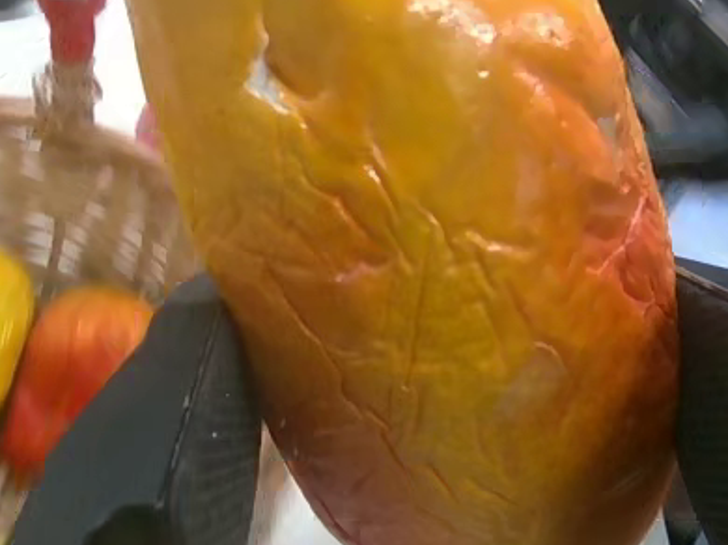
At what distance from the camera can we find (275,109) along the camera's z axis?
0.216ft

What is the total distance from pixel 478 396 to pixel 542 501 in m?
0.015

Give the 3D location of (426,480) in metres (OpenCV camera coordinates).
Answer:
(0.006, 0.021, 0.074)

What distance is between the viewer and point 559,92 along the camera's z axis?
0.221ft

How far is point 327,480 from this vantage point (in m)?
0.080

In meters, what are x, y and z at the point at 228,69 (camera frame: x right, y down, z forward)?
(-0.013, -0.019, 0.067)

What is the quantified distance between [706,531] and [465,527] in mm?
25

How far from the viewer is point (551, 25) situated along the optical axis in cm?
6.7

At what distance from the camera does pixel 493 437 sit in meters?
0.072

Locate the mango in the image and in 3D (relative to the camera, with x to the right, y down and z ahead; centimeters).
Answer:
(409, 187), at (0.4, -0.8, 6.5)

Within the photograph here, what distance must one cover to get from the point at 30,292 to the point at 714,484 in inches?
10.17

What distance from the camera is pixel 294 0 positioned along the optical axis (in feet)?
0.209

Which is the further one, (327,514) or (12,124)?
(12,124)

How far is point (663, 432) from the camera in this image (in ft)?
0.267

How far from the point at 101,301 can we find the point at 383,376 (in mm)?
216

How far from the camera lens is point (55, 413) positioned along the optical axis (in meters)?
0.248

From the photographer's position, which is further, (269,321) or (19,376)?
(19,376)
